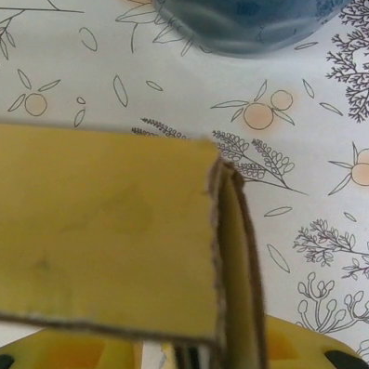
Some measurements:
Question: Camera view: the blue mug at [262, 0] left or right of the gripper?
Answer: Should be right.

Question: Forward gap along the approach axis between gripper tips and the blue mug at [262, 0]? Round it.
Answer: About 3 cm, forward only.

